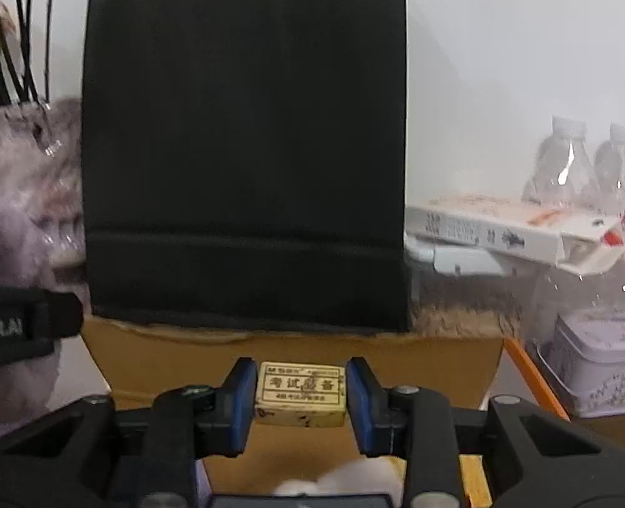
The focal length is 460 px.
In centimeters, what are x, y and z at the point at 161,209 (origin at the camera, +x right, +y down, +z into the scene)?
(-11.3, -3.4, 33.4)

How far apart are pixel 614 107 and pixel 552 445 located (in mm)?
417

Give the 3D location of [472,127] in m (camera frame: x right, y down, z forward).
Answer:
(0.145, -0.114, 0.392)

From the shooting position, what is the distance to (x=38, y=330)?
0.336ft

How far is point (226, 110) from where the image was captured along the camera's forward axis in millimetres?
306

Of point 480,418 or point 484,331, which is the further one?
point 484,331

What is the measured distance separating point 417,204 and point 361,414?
0.868 feet

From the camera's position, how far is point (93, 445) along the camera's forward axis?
2.70 inches

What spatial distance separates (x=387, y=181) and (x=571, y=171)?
0.634 ft

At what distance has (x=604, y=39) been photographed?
343mm

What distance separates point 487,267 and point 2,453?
301 millimetres

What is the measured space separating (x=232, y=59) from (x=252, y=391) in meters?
0.249

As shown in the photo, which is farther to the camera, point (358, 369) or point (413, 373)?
point (413, 373)

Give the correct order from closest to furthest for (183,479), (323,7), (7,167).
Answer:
(183,479) < (323,7) < (7,167)

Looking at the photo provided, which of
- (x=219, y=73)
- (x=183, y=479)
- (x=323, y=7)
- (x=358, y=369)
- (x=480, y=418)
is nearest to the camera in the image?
(x=183, y=479)

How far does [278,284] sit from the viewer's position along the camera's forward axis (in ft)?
1.092

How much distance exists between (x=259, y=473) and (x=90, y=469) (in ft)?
0.758

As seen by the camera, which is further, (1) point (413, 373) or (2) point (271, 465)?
(1) point (413, 373)

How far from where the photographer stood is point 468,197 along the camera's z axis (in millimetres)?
382

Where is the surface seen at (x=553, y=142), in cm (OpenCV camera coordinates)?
(21.6, -10.0, 36.7)

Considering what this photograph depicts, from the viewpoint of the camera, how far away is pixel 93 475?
6.4 cm

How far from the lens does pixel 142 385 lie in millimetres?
332

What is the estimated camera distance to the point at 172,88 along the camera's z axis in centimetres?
30.7
